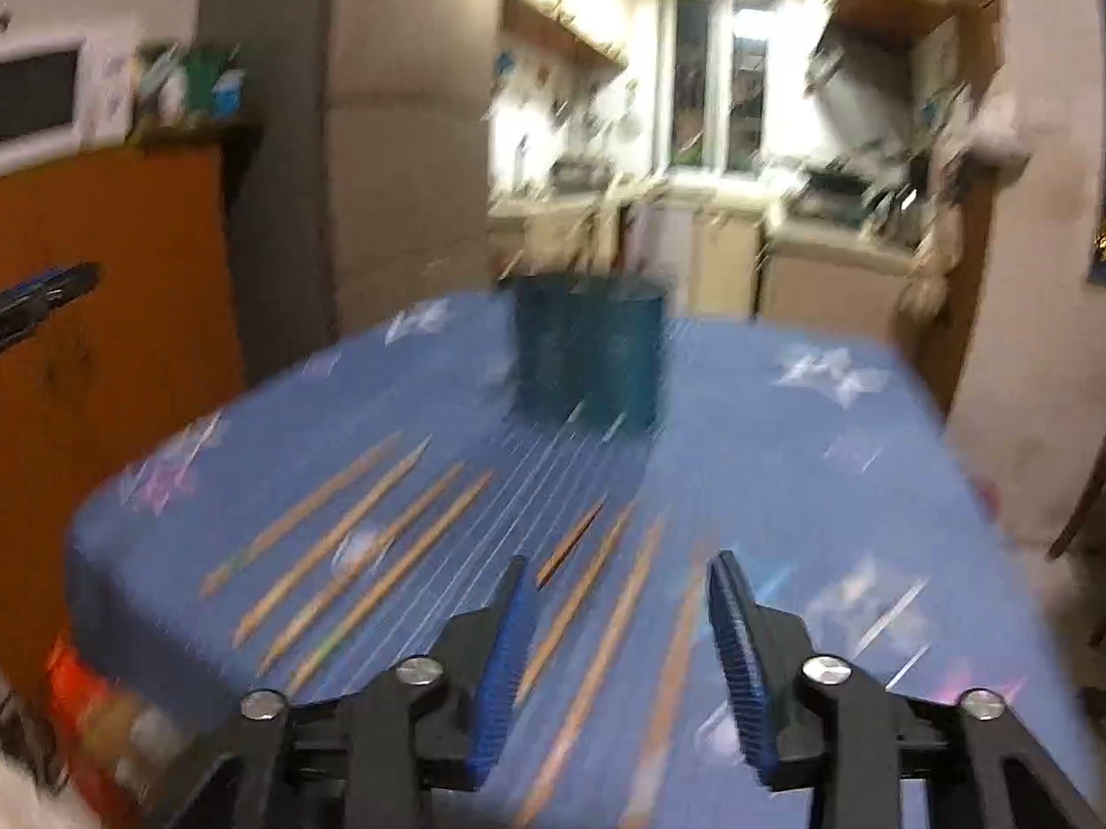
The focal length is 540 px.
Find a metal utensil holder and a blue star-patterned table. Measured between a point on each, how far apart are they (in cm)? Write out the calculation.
Metal utensil holder: at (590, 362), depth ≈ 45.5 cm
Blue star-patterned table: at (797, 460), depth ≈ 45.5 cm
Gap in the image plane ≈ 19.8 cm
Depth gap = 45.5 − 45.5 = 0.0 cm
Straight-line distance = √(gap in the image plane² + depth gap²) = √(19.8² + 0.0²) = 19.8 cm
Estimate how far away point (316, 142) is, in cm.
78.3
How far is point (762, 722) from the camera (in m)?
0.070
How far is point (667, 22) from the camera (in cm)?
284.2
